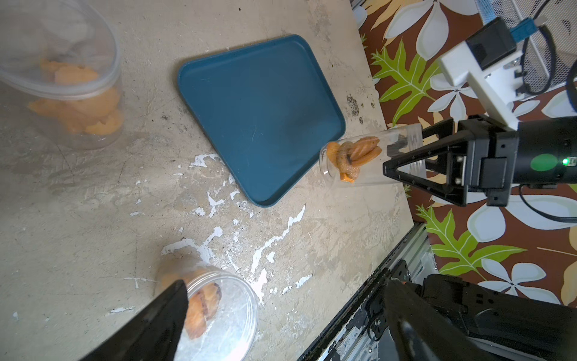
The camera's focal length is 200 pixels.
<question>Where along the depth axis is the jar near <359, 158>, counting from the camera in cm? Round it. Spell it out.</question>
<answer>twenty-six centimetres</answer>
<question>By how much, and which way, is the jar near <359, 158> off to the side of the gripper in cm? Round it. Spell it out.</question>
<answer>right by nine centimetres</answer>
